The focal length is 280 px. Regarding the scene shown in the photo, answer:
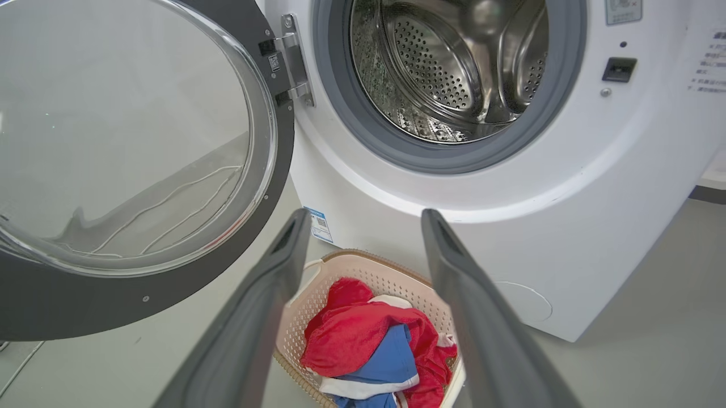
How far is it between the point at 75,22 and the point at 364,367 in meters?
0.559

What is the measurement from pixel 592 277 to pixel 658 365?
0.936ft

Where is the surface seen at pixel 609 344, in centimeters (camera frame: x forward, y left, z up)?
(50.7, -46.8, -27.2)

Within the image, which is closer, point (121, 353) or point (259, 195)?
point (259, 195)

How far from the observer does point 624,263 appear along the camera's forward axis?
34.9cm

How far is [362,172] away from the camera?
0.532 m

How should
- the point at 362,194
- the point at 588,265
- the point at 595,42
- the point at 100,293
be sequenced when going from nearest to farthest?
the point at 595,42 < the point at 100,293 < the point at 588,265 < the point at 362,194

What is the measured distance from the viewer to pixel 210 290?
73.5 centimetres

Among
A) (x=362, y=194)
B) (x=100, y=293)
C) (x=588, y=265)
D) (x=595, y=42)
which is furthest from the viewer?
(x=362, y=194)

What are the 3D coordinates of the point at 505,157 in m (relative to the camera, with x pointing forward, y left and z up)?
(0.370, -0.192, 0.057)

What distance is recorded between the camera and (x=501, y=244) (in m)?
0.437

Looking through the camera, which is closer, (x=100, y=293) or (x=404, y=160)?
(x=100, y=293)

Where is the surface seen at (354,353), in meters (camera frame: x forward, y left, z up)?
(0.442, 0.009, -0.242)

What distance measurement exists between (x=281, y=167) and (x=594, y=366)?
659 mm

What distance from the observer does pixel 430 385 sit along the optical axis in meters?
0.447

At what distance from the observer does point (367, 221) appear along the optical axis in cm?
58.7

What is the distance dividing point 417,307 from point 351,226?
0.219 metres

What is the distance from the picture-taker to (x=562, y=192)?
0.344 metres

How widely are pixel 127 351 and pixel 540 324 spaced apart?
0.887 meters

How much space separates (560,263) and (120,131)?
614 millimetres

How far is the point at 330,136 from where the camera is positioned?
20.59 inches

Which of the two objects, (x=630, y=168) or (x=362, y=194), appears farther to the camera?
(x=362, y=194)

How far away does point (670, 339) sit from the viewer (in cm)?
49.4
